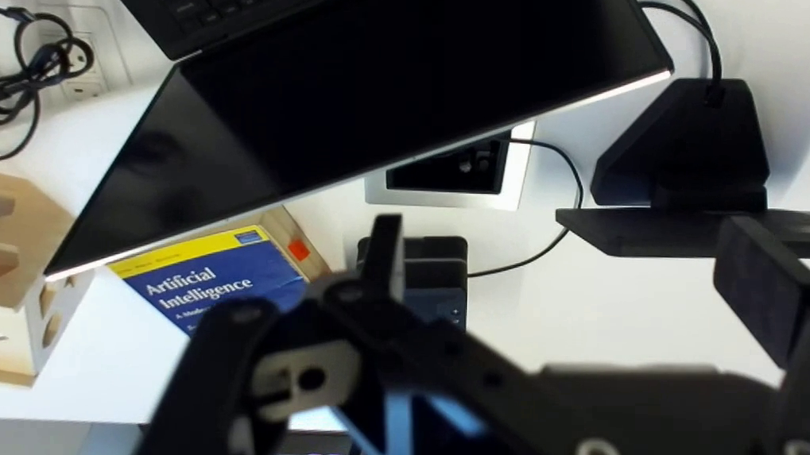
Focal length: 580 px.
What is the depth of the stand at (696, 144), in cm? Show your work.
True size: about 13.7 cm
Edges: (615, 142), (764, 146)
Size in pixels = sqrt((764 - 615)^2 + (146 - 142)^2) = 149 px
Distance from the camera = focal length * true size / size in pixels = 580 * 13.7 / 149 = 53.3 cm
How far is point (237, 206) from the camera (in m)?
0.290
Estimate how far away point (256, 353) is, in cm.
9.8
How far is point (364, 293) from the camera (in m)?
0.116
